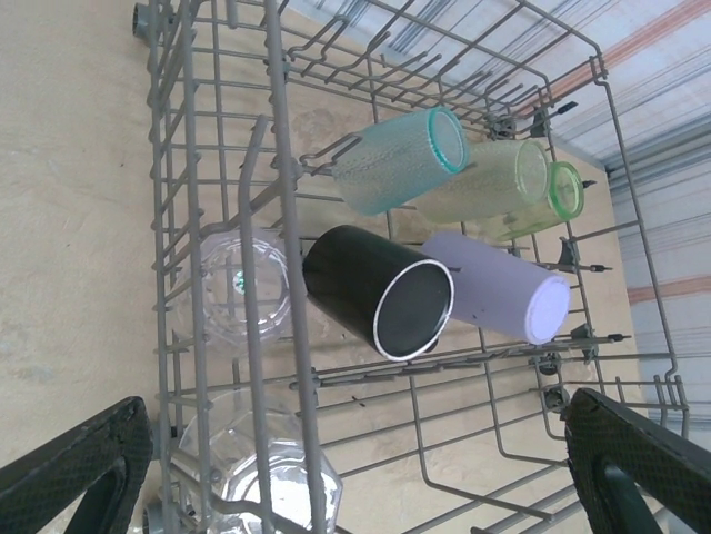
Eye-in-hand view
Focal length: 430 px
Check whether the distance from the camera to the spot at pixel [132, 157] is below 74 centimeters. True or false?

true

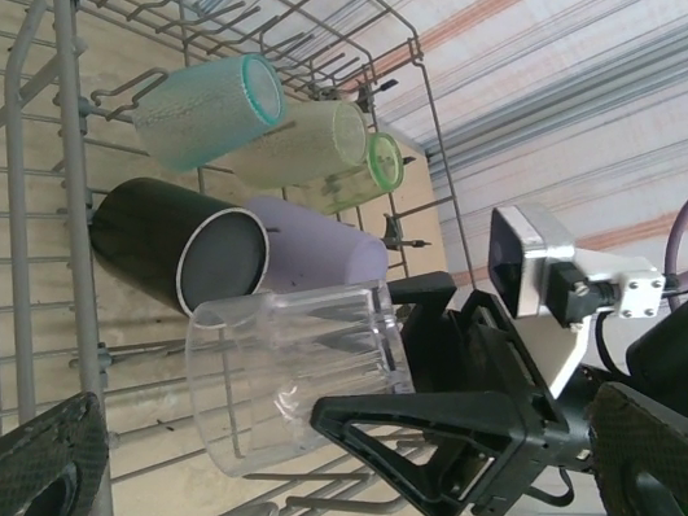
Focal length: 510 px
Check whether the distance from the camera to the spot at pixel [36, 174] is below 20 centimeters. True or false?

false

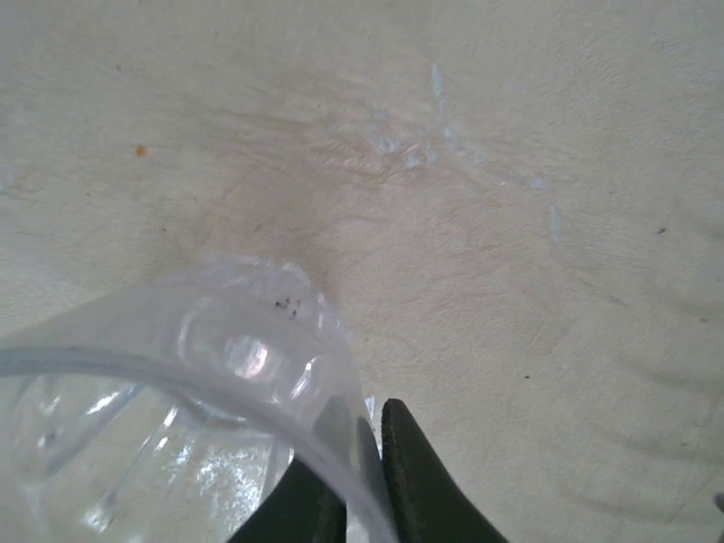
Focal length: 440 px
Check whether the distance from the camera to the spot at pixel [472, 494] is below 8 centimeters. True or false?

false

